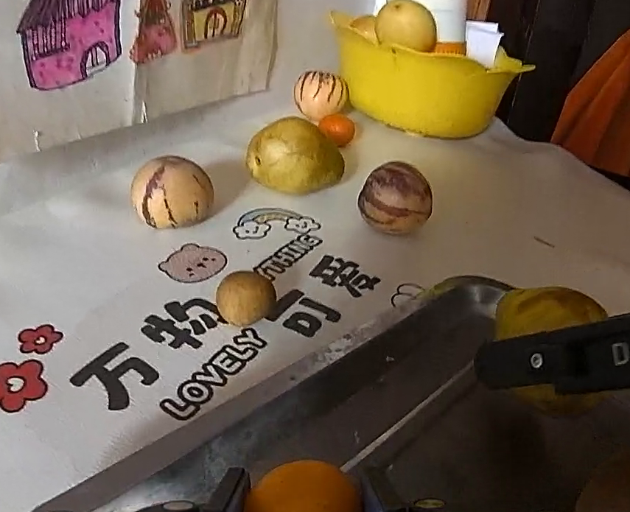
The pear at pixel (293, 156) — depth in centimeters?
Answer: 36.5
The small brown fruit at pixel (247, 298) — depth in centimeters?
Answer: 25.5
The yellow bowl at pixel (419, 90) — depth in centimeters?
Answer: 50.1
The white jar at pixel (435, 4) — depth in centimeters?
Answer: 48.6
